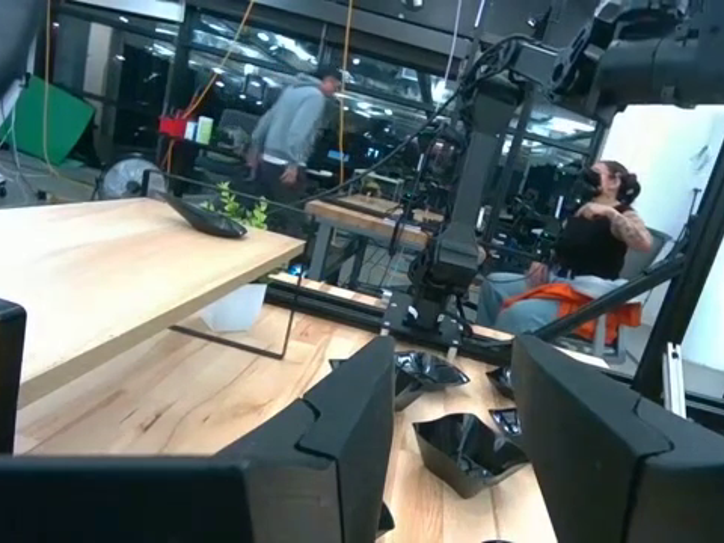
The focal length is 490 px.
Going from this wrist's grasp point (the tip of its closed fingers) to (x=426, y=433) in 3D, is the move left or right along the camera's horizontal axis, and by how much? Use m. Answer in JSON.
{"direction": "right", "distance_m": 0.040}

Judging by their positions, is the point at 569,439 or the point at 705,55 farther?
the point at 705,55

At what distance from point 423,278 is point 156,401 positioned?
0.379 m

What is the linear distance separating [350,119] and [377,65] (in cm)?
49.4

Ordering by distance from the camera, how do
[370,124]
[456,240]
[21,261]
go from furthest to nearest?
[370,124]
[456,240]
[21,261]

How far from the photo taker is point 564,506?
0.076 metres

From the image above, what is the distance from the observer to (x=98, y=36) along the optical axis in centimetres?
463.8

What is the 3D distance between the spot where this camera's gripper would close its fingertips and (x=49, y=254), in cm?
32.6

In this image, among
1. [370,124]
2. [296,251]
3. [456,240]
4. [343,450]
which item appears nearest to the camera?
[343,450]

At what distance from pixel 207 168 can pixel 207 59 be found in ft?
3.067

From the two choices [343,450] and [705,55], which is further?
[705,55]

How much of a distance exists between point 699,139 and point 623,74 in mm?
4332

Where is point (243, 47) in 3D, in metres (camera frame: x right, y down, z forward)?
(-0.999, -1.917, 4.308)

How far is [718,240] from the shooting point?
656mm

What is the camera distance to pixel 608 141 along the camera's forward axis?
394.3 centimetres

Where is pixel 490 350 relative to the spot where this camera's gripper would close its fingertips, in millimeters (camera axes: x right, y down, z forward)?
(181, 103, 639)

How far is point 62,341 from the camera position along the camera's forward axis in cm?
23.5

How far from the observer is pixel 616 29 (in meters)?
0.391

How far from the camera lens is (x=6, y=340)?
0.602 feet

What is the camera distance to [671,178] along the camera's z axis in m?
3.859

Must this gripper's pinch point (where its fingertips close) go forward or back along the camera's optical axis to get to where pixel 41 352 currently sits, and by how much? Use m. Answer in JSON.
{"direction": "forward", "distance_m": 0.115}

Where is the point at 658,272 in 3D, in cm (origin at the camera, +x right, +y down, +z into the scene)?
(44.1, 0.1, 68.3)

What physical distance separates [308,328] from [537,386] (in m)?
0.658

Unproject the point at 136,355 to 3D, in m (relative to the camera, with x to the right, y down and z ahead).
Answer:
(-0.239, 0.090, 0.547)

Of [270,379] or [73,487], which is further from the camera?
[270,379]

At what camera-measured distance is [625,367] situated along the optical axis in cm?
78.6

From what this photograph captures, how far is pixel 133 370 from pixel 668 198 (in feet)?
14.679
